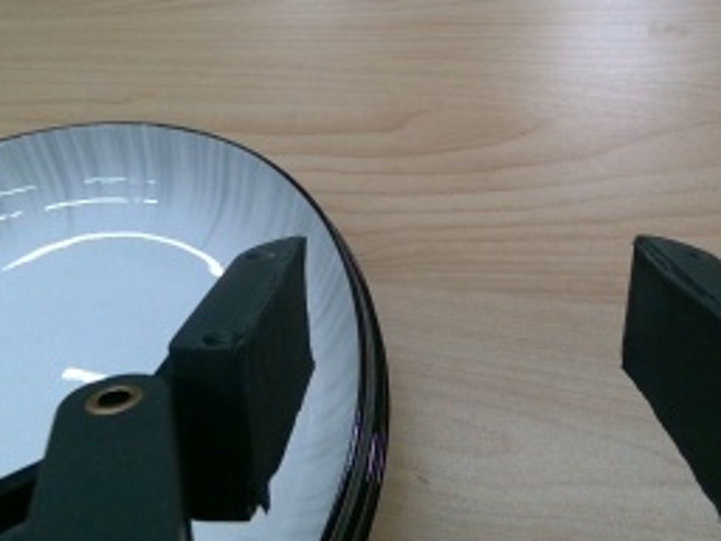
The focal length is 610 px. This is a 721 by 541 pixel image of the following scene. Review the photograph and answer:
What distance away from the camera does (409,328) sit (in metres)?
0.189

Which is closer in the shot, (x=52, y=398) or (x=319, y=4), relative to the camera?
(x=52, y=398)

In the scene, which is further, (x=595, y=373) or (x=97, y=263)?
(x=97, y=263)

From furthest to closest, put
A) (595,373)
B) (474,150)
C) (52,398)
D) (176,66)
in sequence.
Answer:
(176,66), (474,150), (52,398), (595,373)

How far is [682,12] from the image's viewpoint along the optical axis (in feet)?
0.843

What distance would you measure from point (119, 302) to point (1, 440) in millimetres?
49

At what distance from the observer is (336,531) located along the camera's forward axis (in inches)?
4.38

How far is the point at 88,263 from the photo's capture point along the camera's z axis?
0.681 feet

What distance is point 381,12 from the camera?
0.296 metres

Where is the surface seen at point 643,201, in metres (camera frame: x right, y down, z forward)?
(0.097, -0.024, 0.200)

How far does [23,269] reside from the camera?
21.1 centimetres

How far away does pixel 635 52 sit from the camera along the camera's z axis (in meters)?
0.247

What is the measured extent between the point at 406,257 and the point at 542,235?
46 mm

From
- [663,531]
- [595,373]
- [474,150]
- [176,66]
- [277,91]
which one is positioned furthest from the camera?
[176,66]

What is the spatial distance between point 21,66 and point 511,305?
278mm

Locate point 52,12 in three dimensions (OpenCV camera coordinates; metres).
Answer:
(-0.170, -0.144, 0.350)

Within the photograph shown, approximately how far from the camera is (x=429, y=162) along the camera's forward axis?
229 mm

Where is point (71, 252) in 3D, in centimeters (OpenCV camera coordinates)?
(-9.3, -0.6, 20.8)

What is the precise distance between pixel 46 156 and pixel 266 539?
131mm

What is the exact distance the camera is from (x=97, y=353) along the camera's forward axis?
0.198 m

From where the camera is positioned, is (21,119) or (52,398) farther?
(21,119)

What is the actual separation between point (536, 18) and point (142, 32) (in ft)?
0.653

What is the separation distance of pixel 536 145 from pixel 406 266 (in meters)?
0.072
